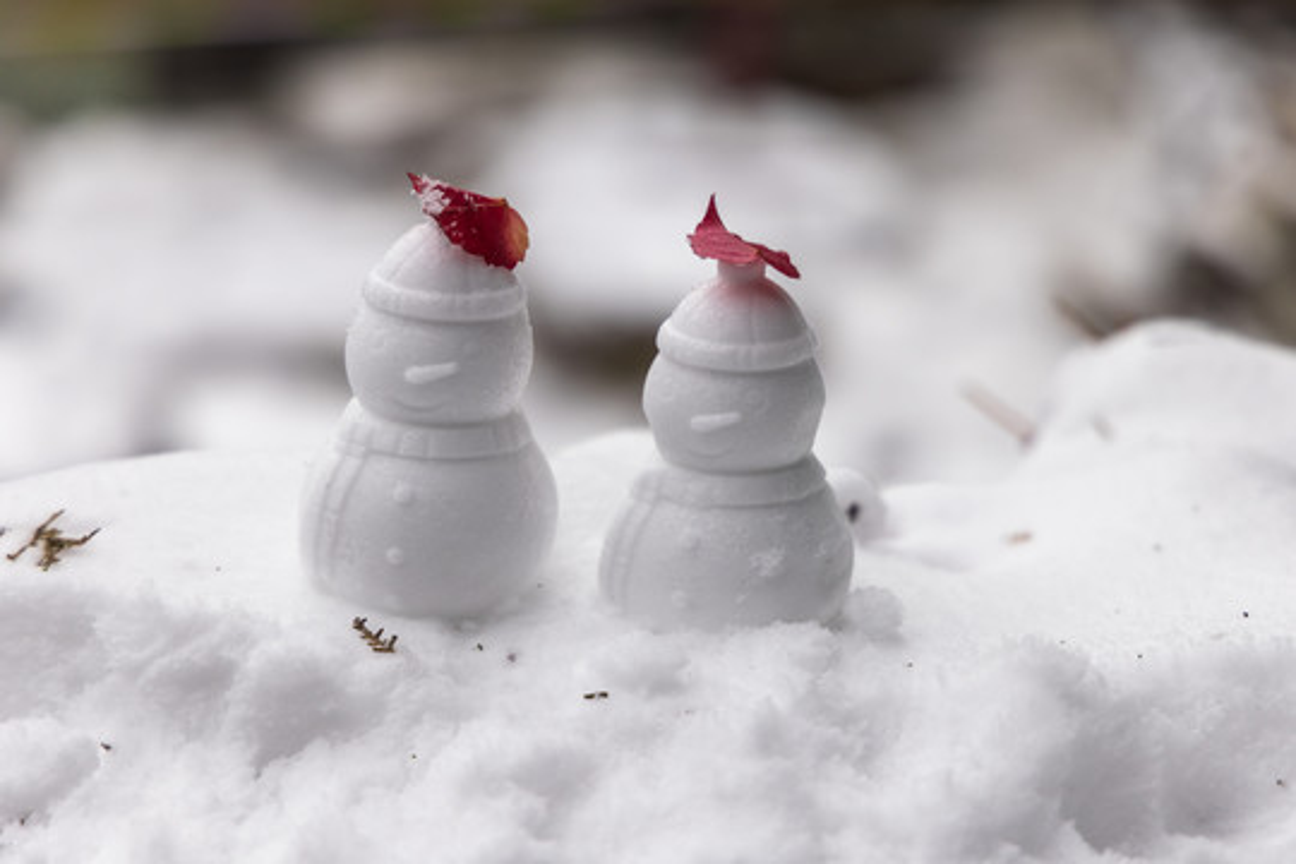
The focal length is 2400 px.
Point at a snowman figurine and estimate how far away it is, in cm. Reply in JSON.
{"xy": [435, 426], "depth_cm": 62.4}
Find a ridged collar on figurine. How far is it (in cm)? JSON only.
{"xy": [433, 438], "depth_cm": 62.3}
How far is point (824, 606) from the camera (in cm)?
63.0
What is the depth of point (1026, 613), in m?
0.676
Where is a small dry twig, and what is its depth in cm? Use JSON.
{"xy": [51, 543], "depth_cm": 64.5}
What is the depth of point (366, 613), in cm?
63.2
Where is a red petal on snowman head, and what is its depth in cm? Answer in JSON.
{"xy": [474, 222], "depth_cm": 61.2}
